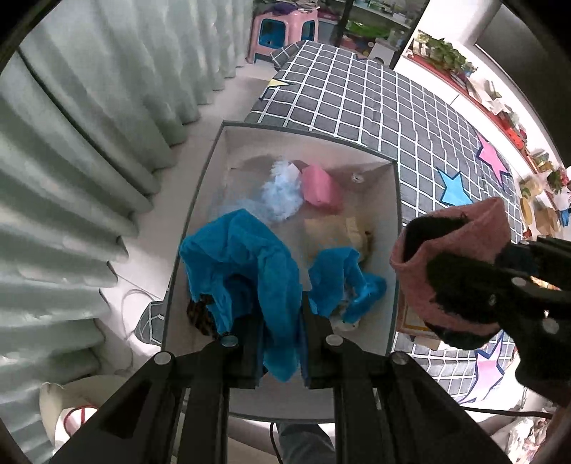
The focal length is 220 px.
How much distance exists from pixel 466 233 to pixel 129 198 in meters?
0.908

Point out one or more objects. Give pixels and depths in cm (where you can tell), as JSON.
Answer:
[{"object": "bright blue cloth", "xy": [246, 256], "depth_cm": 9.1}, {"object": "pale green curtain", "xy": [89, 143]}, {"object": "pink stool", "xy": [281, 32]}, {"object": "pink block", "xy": [321, 188], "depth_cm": 24.5}]

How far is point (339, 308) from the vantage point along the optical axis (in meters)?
0.230

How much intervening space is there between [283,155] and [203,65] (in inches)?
36.71

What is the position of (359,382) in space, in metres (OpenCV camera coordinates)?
(0.024, 0.043, 0.055)

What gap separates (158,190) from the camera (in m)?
0.850

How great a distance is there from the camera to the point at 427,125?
0.371 metres

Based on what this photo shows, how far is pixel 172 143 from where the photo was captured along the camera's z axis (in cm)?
87.0

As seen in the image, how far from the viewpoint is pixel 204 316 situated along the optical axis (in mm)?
213

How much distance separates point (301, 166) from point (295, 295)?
212 mm

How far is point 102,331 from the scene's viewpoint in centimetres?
69.3

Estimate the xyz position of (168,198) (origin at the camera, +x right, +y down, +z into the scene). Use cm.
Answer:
(-48.5, -19.5, 85.0)

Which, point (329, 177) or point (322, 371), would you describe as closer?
point (322, 371)

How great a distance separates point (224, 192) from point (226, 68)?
115.1cm

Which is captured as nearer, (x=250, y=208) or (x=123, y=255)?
(x=250, y=208)

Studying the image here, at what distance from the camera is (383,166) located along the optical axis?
0.232 metres

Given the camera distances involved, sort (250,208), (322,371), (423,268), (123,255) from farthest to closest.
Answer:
(123,255)
(250,208)
(423,268)
(322,371)

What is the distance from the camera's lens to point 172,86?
63.6cm
